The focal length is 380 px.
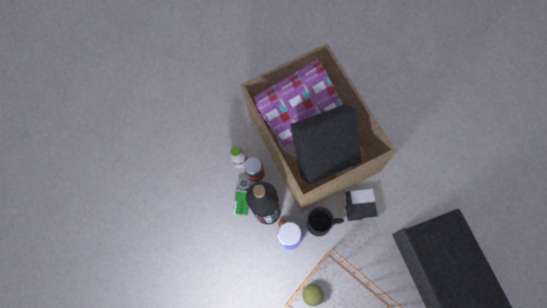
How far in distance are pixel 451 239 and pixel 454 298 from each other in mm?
176

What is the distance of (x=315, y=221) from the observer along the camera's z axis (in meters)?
1.23

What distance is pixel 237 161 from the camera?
1219 mm

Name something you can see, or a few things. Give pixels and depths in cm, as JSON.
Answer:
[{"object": "bottle", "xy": [238, 157], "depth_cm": 121.0}, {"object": "jar", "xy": [289, 235], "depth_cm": 107.9}, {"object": "box", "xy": [326, 143], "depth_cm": 104.2}]

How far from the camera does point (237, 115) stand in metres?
1.37

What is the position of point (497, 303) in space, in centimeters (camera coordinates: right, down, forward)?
(66.5, 44.3, 111.4)

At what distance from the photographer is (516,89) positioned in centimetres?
133.7

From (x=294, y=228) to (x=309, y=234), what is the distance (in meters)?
0.15

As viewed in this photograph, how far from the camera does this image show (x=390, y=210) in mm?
1230

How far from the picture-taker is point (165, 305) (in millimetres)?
1178

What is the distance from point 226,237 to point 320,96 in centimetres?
54.5

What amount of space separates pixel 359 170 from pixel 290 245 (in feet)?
0.96

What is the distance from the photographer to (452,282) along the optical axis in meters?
1.14

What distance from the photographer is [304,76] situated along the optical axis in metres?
1.03

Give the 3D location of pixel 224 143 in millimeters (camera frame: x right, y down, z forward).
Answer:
(-173, -37, 1339)
